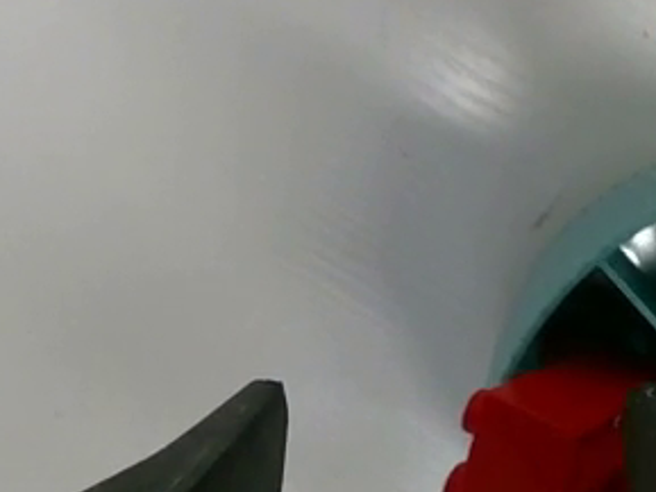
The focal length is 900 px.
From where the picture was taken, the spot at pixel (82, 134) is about 28.9 cm away.
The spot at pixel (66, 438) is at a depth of 31.1 cm.
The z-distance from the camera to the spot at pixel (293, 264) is 28.2 cm.
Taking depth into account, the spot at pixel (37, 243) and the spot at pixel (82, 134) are 3.9 cm apart.
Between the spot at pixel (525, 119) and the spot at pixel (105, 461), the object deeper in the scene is the spot at pixel (105, 461).
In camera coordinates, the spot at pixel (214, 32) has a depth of 27.4 cm.
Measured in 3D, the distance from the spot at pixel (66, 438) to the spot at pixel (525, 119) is 18.3 cm.
